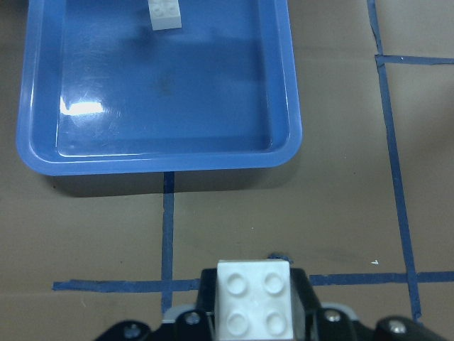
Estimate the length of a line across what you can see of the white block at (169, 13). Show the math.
True span ≈ 3.1 cm
Opposite edges: (150, 15), (180, 12)
Span in the image = √((180 − 150)² + (15 − 12)²) = 30 px
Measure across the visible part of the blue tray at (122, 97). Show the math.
True span ≈ 26.0 cm
Opposite edges: (22, 87), (296, 87)
Span in the image = 296 − 22 = 274 px
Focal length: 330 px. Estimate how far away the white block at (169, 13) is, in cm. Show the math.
Depth = focal length × true span ÷ span in the image = 330 × 3.1 ÷ 30 = 34.1 cm
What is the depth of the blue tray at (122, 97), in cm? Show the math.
Depth = focal length × true span ÷ span in the image = 330 × 26.0 ÷ 274 = 31.3 cm
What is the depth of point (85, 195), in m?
0.317
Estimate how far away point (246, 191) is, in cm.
33.1
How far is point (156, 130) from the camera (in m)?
0.339
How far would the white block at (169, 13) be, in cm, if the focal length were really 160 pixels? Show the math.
Depth = focal length × true span ÷ span in the image = 160 × 3.1 ÷ 30 = 16.5 cm
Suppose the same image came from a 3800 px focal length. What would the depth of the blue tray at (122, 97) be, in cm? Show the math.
Depth = focal length × true span ÷ span in the image = 3800 × 26.0 ÷ 274 = 360.6 cm
